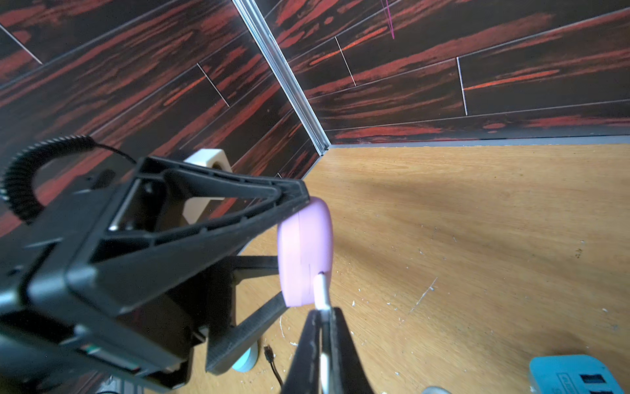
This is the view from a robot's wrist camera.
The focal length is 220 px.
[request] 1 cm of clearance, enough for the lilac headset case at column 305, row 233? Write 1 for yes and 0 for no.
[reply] 0
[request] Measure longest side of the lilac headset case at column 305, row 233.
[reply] 4.6 cm
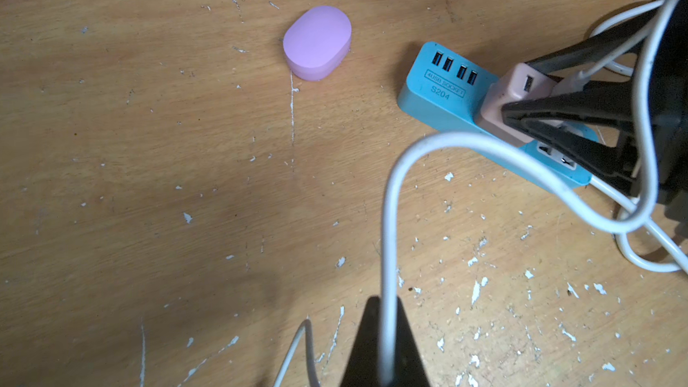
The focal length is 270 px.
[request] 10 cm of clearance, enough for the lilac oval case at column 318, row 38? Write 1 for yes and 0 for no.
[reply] 1
